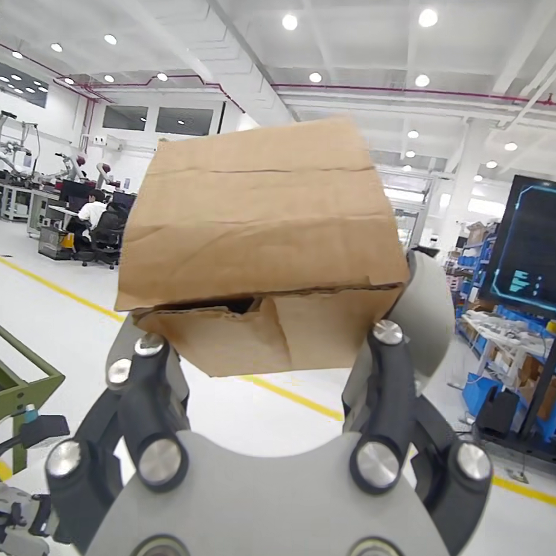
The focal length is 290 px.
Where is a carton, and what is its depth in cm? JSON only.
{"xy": [261, 249], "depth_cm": 8.2}
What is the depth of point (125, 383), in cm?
8.0
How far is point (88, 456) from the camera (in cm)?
7.1
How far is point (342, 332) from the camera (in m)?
0.098
